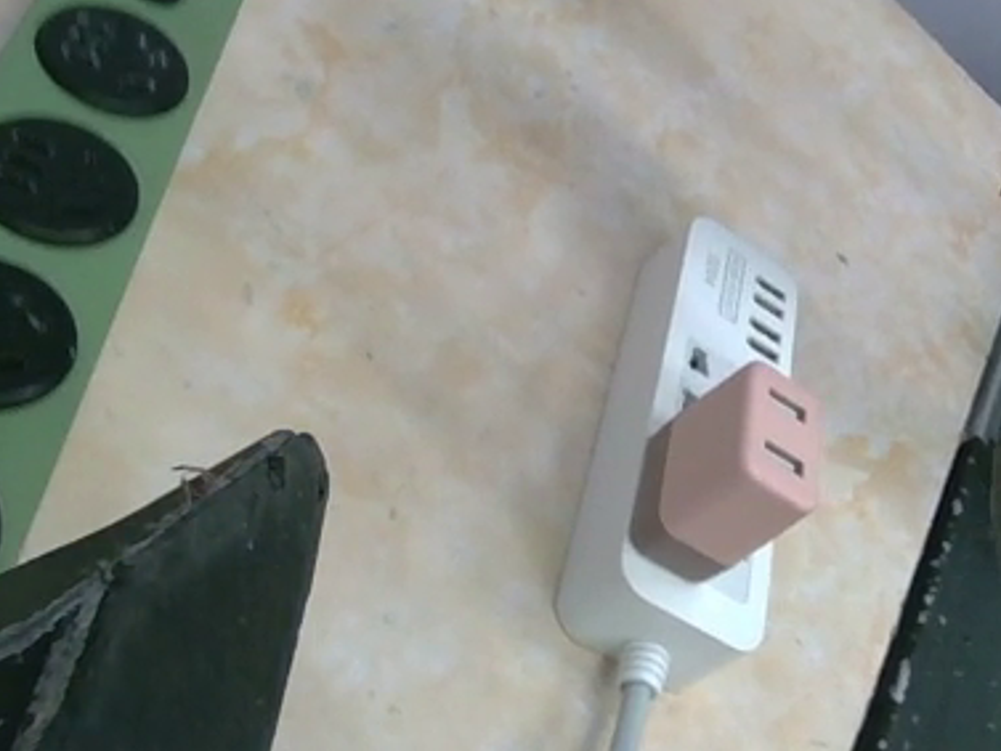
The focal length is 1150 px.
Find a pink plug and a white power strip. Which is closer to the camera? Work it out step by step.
Pink plug: pixel (739, 444), depth ≈ 27.8 cm
White power strip: pixel (715, 295), depth ≈ 38.2 cm
Compare the depths: 27.8 < 38.2
Answer: pink plug
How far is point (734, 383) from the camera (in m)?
0.30
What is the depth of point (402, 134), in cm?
38.1
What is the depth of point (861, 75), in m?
0.63
